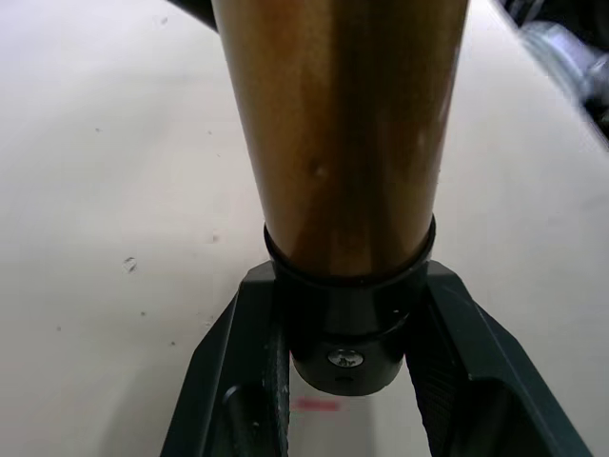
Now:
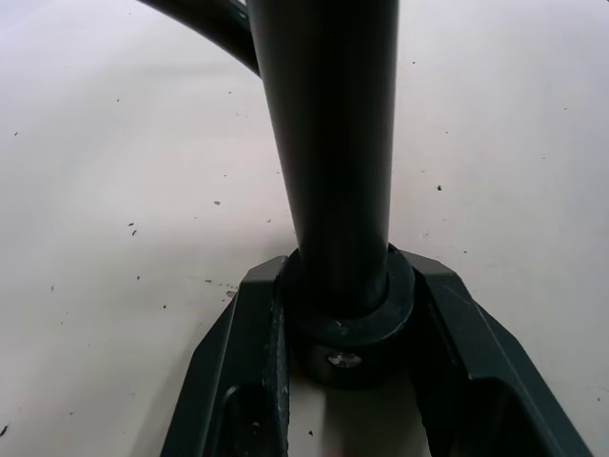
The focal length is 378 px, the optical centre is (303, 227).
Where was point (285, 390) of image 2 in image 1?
on the gripper
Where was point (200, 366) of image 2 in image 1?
on the gripper
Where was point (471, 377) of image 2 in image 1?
on the gripper
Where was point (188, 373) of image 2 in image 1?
on the gripper
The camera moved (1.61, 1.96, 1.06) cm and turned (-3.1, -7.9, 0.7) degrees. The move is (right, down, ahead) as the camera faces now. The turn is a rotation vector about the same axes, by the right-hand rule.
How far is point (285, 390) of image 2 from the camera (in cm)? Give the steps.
Match in image 1: it moves with the camera, so can't triangulate
Depth ≈ 7.2 cm
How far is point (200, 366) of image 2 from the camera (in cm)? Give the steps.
Match in image 1: it moves with the camera, so can't triangulate
Depth ≈ 6.2 cm
